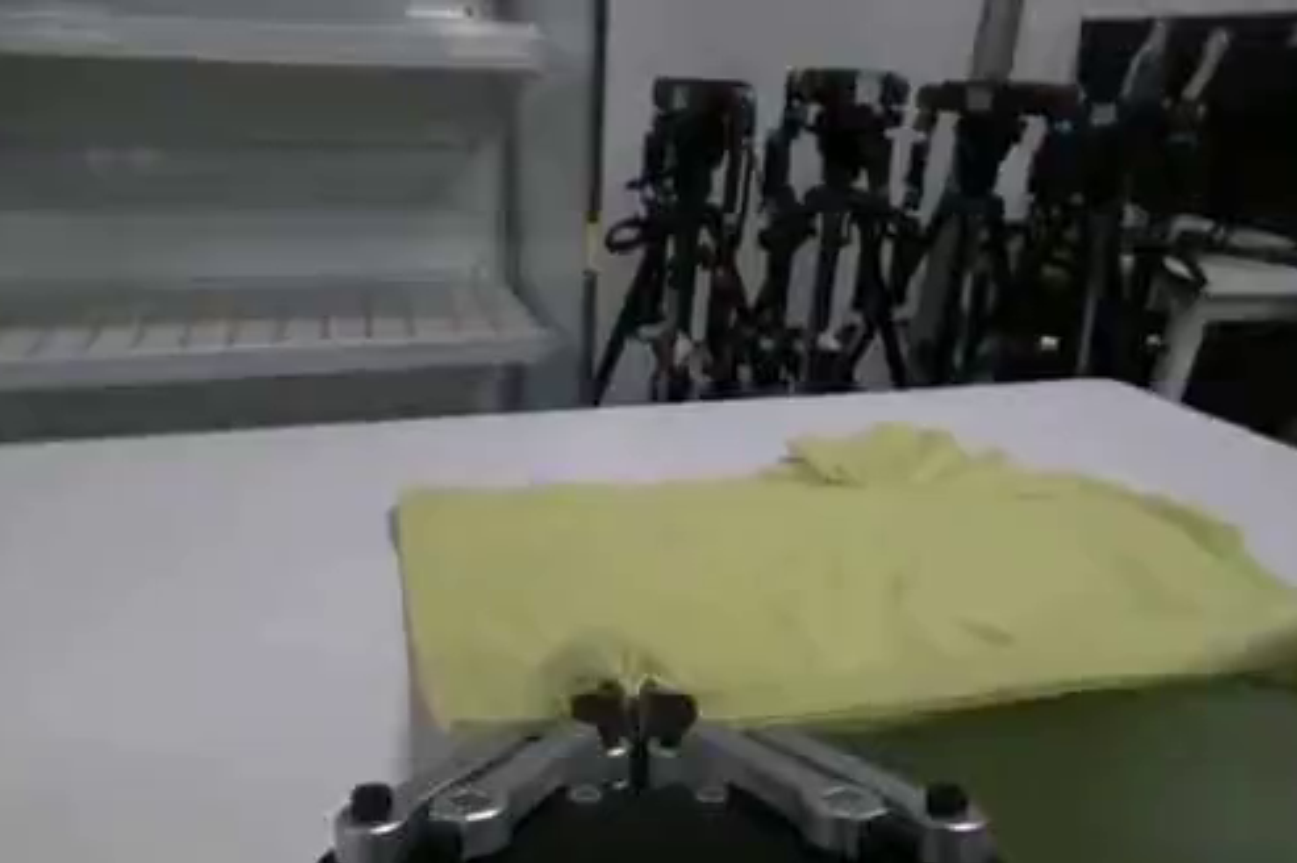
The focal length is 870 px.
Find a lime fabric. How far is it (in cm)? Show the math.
Position in the image: (906, 577)
Edges: (407, 585), (1257, 565)
Size in the image = sqrt((1257 - 407)^2 + (585 - 565)^2) = 850 px
True size: about 50.8 cm
Depth = focal length * true size / size in the image = 870 * 50.8 / 850 = 52.0 cm
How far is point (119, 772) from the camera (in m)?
0.34
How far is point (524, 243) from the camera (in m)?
1.27
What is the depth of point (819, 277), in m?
1.42
